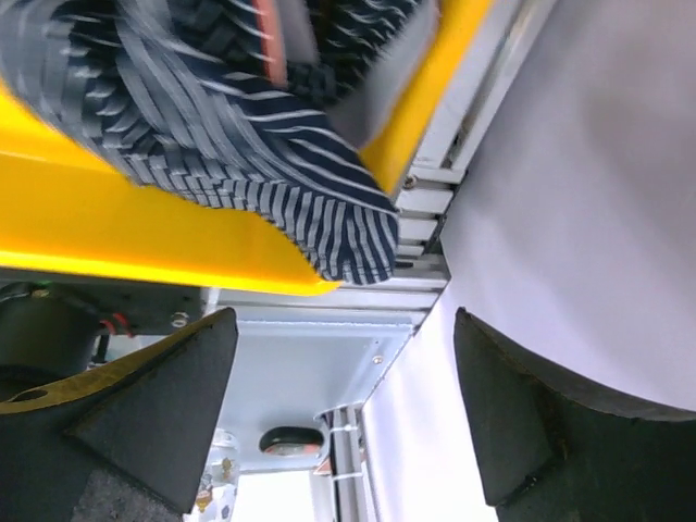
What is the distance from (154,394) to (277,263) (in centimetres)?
14.0

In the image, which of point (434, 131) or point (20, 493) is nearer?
point (20, 493)

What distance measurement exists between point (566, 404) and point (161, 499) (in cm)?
8.7

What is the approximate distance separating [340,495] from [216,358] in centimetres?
47.5

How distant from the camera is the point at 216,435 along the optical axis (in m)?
0.548

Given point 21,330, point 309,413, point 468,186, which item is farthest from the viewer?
point 309,413

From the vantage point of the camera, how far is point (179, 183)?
0.172m

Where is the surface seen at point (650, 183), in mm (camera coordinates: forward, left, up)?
(184, -128, 33)

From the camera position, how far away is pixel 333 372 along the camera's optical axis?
478 millimetres

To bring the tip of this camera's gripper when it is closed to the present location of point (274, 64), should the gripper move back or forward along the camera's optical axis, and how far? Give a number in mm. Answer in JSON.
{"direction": "back", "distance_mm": 25}

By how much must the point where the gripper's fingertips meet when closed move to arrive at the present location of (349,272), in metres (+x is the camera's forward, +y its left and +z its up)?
(0.055, -0.002, 0.012)

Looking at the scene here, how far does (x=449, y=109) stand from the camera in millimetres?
261

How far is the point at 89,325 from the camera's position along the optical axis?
293mm

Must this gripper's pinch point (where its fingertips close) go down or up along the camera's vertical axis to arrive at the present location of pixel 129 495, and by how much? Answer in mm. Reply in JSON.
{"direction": "down", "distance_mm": 28}

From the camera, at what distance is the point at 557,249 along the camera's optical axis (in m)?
0.239

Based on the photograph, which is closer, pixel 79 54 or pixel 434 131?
pixel 79 54

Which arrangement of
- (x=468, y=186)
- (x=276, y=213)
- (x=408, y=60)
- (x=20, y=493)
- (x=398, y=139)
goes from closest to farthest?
1. (x=20, y=493)
2. (x=408, y=60)
3. (x=398, y=139)
4. (x=276, y=213)
5. (x=468, y=186)

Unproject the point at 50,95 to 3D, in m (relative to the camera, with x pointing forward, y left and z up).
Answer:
(0.144, 0.104, 0.056)

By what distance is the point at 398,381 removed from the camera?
1.508ft

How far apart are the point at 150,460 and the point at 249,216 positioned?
0.160 m

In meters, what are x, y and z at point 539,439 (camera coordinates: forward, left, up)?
(0.076, -0.033, -0.032)

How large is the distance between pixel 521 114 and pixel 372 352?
11.08 inches

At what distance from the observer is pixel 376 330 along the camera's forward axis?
41.8cm

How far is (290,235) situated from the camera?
20.1 cm

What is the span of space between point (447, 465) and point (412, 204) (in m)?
0.218

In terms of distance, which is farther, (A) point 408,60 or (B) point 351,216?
(B) point 351,216

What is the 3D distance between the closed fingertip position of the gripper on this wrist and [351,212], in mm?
43
